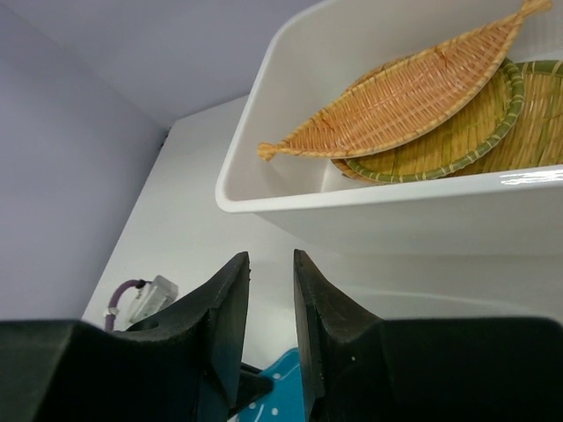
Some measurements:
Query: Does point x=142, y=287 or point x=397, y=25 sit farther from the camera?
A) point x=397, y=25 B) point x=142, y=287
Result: A)
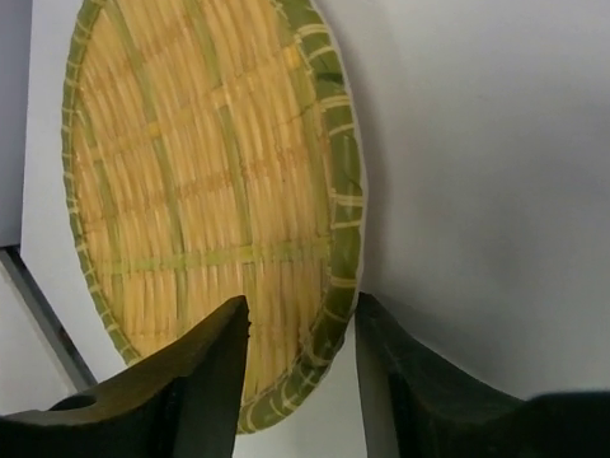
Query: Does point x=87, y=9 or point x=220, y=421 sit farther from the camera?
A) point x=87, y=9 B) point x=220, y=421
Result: A)
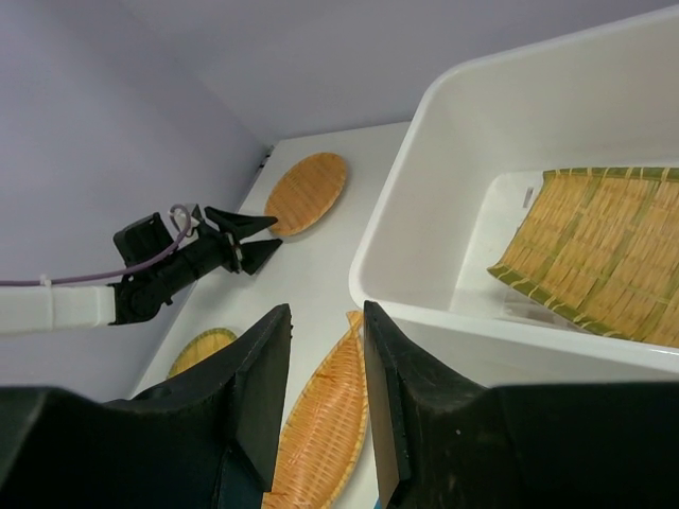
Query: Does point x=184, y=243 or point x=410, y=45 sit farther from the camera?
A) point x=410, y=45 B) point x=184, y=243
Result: B)
